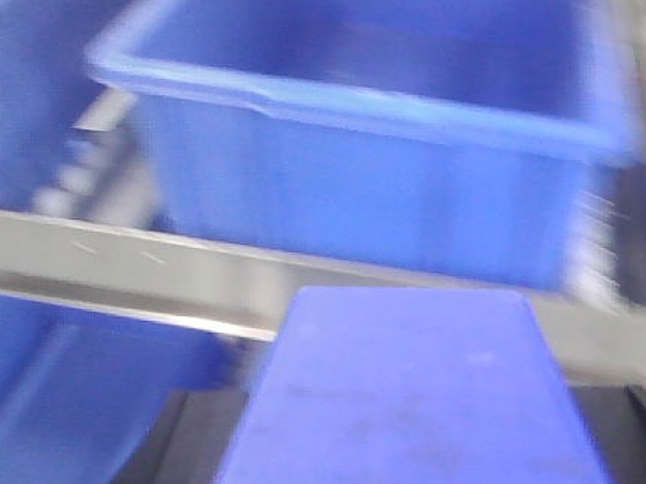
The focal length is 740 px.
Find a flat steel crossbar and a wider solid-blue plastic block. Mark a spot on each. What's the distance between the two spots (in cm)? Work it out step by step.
Flat steel crossbar: pixel (80, 256), depth ≈ 58.8 cm
Wider solid-blue plastic block: pixel (409, 428), depth ≈ 8.3 cm
Offset across the image ≈ 25.9 cm
Depth offset = 58.8 - 8.3 = 50.5 cm
Distance = √(offset across the image² + depth offset²) = √(25.9² + 50.5²) = 56.8 cm
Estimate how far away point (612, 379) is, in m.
0.555
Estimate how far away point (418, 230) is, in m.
0.533
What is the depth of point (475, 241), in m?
0.535
